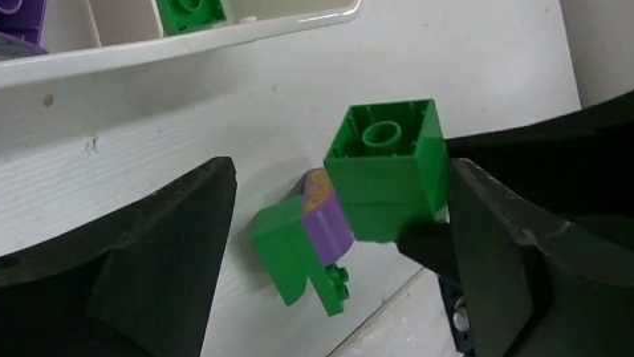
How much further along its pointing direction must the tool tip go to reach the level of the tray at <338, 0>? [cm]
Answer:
11.3 cm
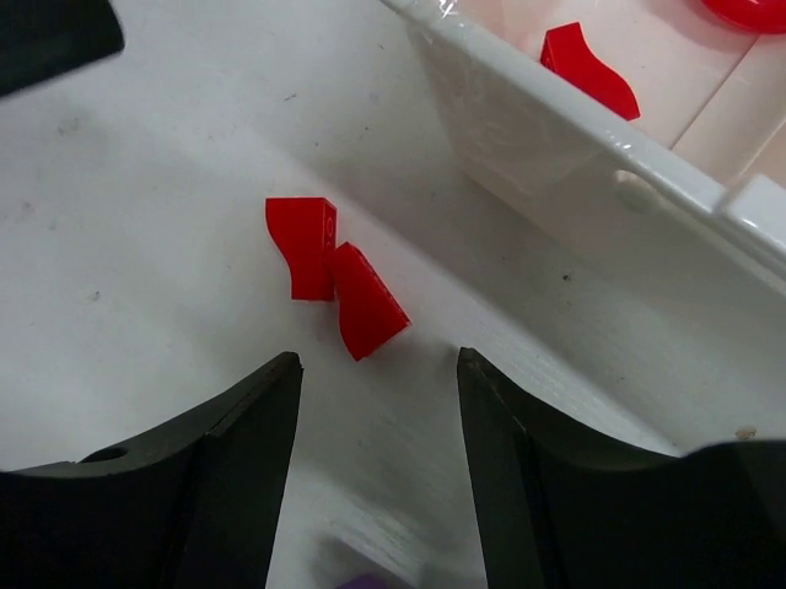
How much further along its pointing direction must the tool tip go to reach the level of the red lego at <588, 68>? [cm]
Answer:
5.6 cm
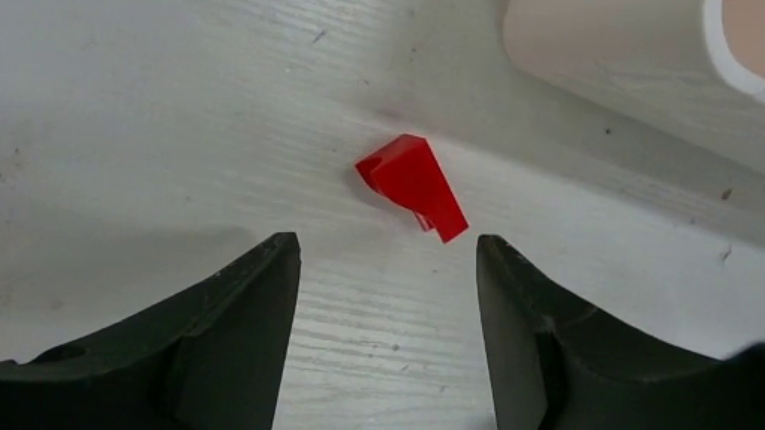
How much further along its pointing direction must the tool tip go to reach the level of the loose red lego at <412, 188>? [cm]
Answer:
2.4 cm
